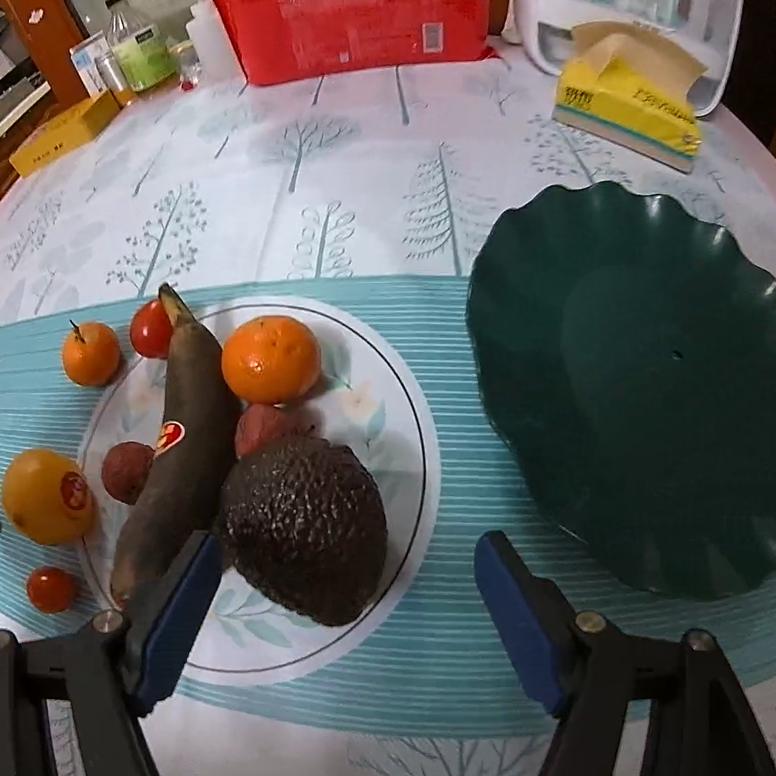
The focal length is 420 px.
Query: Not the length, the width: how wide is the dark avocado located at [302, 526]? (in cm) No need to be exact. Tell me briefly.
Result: 6 centimeters, roughly.
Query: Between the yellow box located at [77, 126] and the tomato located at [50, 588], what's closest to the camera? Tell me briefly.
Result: The tomato is closer to the camera.
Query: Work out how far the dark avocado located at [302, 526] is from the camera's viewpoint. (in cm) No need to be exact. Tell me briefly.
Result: It's about 13 centimeters away.
